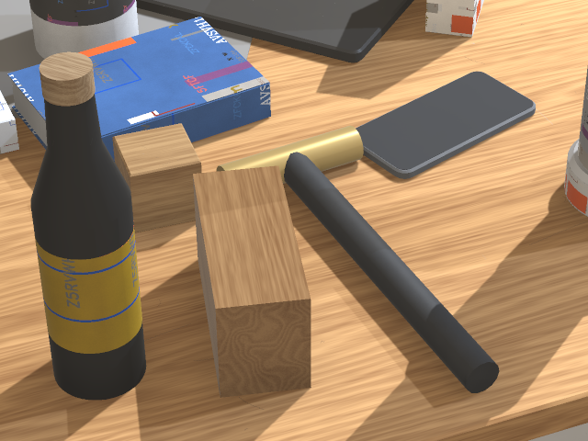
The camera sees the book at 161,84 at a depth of 1.260 metres.
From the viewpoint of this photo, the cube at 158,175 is 1.141 metres away.
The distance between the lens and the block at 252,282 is 1.004 metres.
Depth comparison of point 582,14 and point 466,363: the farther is point 582,14.
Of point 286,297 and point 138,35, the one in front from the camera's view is point 286,297.
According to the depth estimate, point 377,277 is 1.097 metres from the camera.
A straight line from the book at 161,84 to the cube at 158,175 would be 0.140 metres long.
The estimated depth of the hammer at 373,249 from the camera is 1.109 metres.
